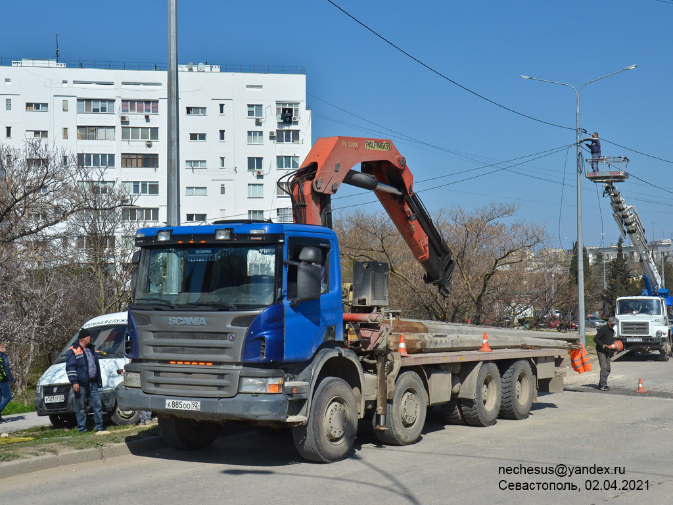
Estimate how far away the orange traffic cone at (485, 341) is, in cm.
1185.2
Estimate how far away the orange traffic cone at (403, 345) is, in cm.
923.4
